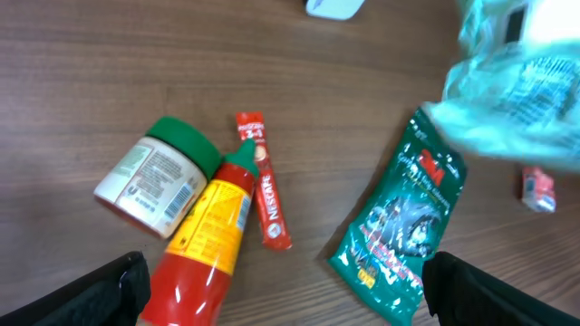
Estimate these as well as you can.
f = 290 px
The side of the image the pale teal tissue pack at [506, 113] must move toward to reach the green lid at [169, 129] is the left.
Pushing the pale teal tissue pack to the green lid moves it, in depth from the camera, farther
